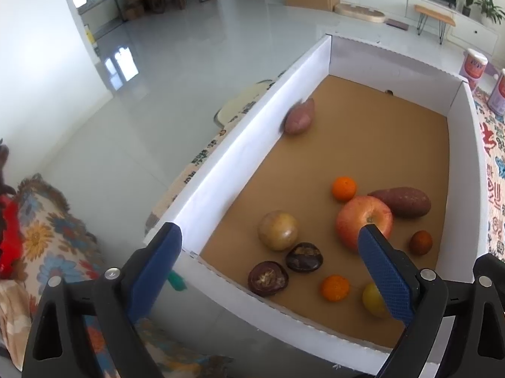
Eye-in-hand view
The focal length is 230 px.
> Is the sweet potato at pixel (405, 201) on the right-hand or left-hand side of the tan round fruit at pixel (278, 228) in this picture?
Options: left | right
right
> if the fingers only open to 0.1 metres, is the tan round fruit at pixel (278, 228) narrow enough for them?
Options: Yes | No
Yes
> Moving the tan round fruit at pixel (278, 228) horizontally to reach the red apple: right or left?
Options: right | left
right
